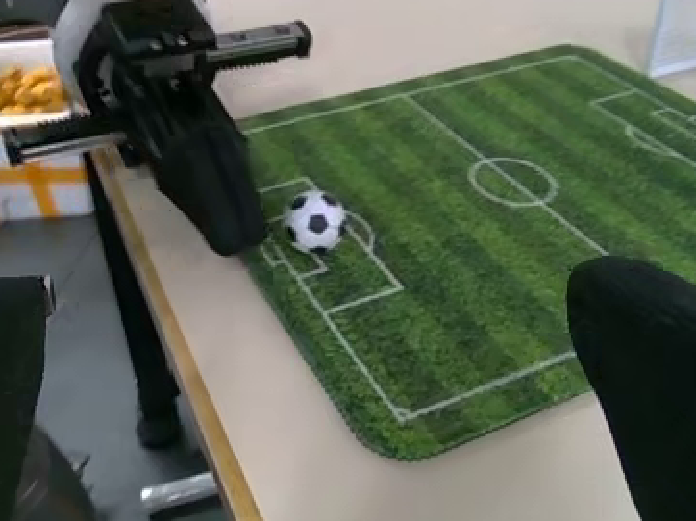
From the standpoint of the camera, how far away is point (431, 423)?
21.5 centimetres

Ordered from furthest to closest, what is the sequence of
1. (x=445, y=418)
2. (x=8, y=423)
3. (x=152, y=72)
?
(x=152, y=72)
(x=445, y=418)
(x=8, y=423)

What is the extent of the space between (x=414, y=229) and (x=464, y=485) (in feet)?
0.369

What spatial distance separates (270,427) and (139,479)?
100.7 cm

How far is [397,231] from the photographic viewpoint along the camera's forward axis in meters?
0.287

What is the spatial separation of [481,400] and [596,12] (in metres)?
0.326

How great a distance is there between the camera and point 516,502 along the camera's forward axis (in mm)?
196

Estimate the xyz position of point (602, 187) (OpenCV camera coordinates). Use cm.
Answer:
(10.1, -3.0, 31.1)

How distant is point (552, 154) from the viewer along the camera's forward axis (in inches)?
13.00

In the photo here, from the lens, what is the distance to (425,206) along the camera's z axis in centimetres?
30.0

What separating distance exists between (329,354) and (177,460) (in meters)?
1.007

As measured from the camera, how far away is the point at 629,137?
342 millimetres

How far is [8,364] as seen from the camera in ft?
0.275

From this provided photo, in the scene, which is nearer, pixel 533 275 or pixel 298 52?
pixel 533 275

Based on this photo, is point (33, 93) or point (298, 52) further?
point (33, 93)

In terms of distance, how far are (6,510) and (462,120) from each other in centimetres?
30.2

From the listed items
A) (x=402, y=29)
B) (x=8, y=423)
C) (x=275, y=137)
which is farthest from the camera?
(x=402, y=29)

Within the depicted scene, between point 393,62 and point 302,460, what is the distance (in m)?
0.260

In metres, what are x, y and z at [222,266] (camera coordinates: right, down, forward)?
(-0.046, 0.002, 0.272)

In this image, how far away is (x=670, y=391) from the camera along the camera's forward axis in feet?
0.268

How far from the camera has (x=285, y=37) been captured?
296 millimetres

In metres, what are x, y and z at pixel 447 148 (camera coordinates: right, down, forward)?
(0.043, -0.049, 0.335)

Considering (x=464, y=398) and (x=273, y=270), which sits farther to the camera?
(x=273, y=270)
